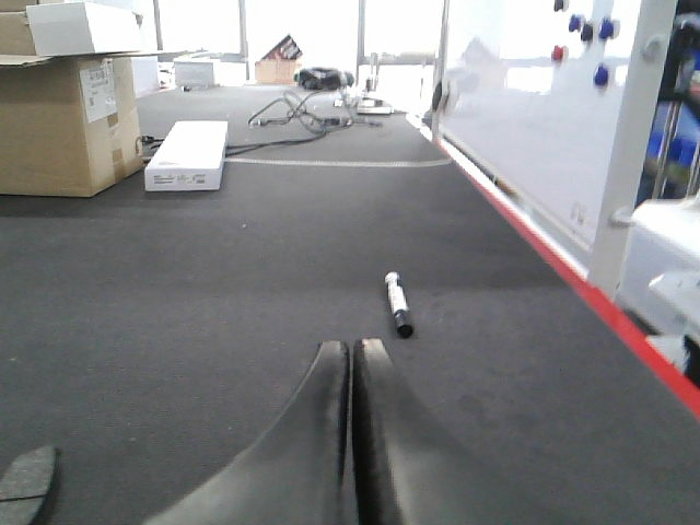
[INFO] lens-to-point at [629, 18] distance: 0.675 m
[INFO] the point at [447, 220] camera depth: 0.947 m
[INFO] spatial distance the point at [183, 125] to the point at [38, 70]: 0.553 m
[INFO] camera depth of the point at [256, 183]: 1.148 m
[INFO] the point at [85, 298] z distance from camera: 0.636 m
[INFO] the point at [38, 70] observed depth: 0.914 m
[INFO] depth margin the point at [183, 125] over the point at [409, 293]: 0.790 m
